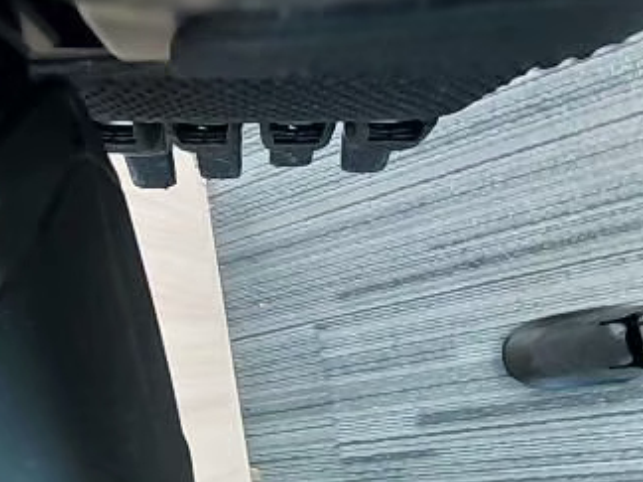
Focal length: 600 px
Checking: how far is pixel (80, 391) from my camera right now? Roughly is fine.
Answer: 0.07 metres
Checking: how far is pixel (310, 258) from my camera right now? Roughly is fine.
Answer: 0.70 metres
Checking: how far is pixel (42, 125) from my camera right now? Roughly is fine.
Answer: 0.06 metres
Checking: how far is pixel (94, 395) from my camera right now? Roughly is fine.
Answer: 0.07 metres
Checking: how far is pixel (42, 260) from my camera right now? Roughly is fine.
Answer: 0.06 metres
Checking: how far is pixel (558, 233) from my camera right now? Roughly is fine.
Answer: 0.59 metres
